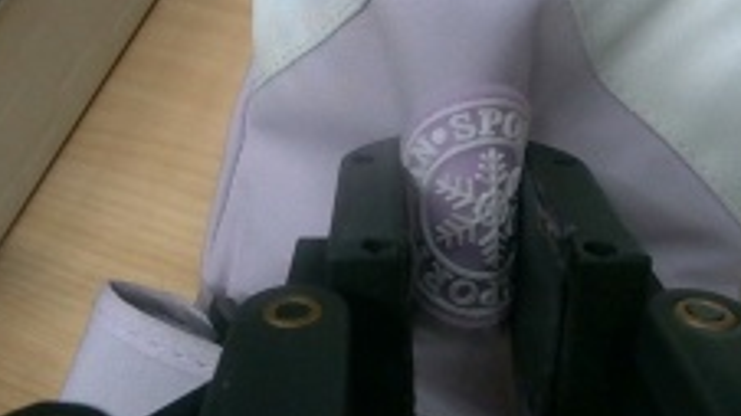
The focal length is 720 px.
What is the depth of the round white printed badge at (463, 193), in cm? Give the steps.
Actual size ≈ 3.0 cm
Opposite edges: (463, 103), (463, 325)
Size in the image = 325 − 103 = 222 px
Depth = focal length × actual size ÷ size in the image = 720 × 3.0 ÷ 222 = 9.7 cm
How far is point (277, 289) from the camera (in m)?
0.07
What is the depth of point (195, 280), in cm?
27.9
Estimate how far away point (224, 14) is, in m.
0.35
